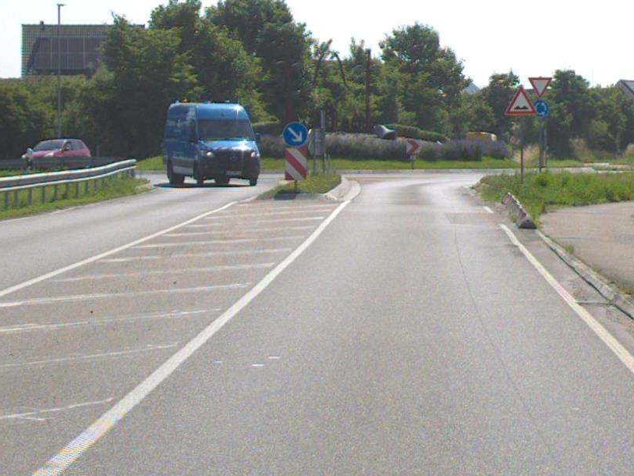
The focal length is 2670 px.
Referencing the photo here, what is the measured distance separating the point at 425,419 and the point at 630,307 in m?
10.5

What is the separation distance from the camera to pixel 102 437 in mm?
13958

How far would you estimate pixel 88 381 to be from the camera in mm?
17151

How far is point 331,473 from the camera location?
12490mm

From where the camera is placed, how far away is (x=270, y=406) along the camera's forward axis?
51.2 ft

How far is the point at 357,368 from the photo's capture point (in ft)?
59.7

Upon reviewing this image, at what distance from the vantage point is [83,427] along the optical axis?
14.5 metres

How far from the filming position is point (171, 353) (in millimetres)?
19481

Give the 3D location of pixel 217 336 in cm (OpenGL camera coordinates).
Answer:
(-78, -77, -2114)

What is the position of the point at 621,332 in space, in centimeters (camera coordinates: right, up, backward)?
(248, -77, -2175)

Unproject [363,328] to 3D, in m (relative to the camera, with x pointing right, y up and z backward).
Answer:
(0.39, -0.75, -22.30)

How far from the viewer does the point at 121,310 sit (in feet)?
79.2

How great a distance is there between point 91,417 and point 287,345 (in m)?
5.41

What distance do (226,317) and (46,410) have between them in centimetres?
807

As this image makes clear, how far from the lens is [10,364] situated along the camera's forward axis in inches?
722
